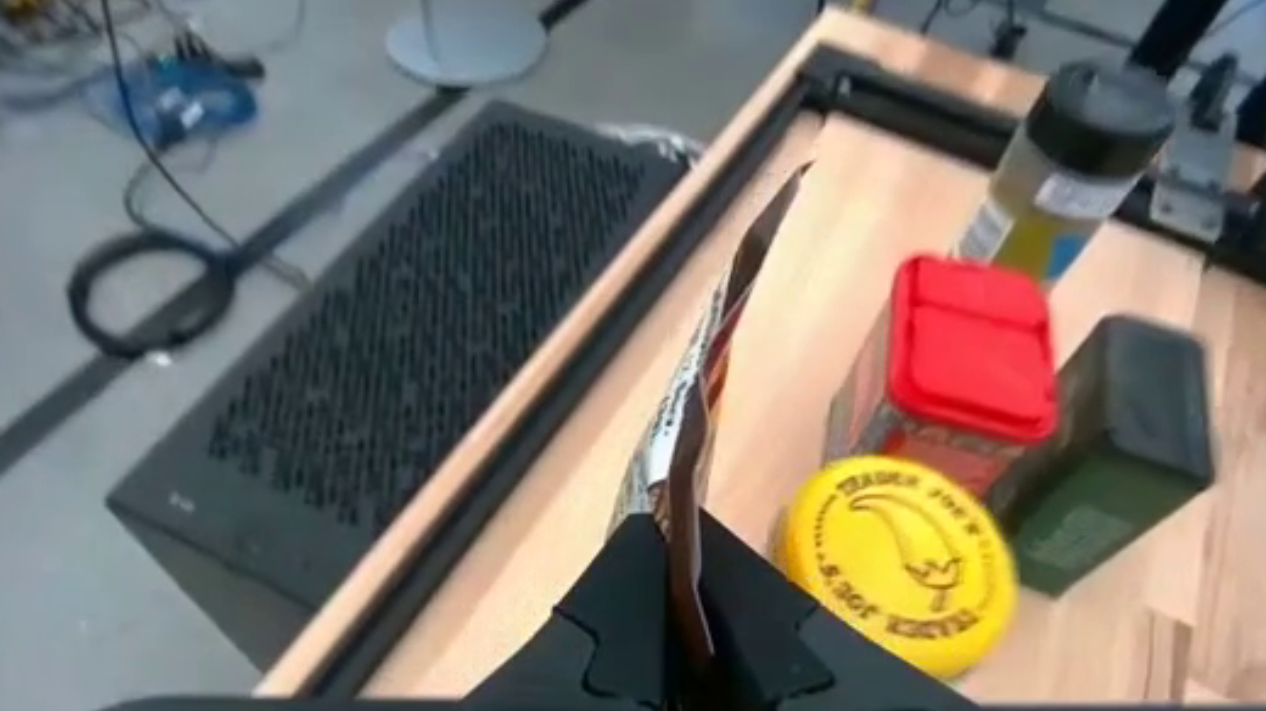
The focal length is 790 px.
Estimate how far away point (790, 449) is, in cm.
30.7
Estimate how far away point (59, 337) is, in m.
1.423
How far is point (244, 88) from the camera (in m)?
1.832
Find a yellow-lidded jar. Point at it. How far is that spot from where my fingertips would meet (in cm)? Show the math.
Where the fingertips would meet: pixel (671, 542), depth ≈ 11.0 cm
Yellow-lidded jar: pixel (892, 551), depth ≈ 16.0 cm
Ahead = object depth − fingertip depth = 16.0 − 11.0 = 5.0 cm
Right of the fingertips ≈ 5.0 cm
Down from the fingertips ≈ 1.1 cm
Straight-line distance = √(ahead² + right² + down²) = √(5.0² + 5.0² + 1.1²) = 7.2 cm
